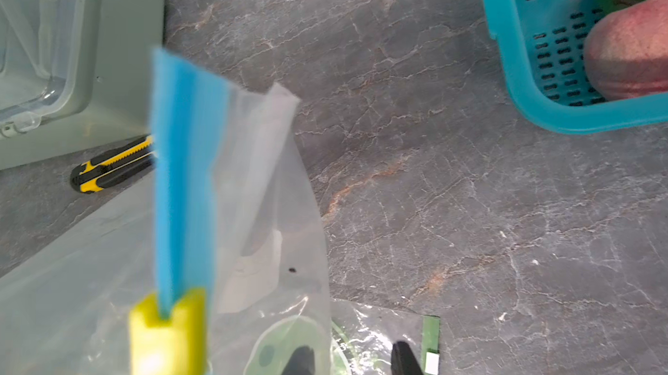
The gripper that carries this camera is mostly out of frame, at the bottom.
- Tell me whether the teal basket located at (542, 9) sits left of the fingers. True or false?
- false
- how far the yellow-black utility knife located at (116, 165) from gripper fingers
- 42.1 centimetres
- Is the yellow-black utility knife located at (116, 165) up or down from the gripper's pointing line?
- down
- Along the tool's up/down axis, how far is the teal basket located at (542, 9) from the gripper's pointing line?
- up: 9.3 centimetres
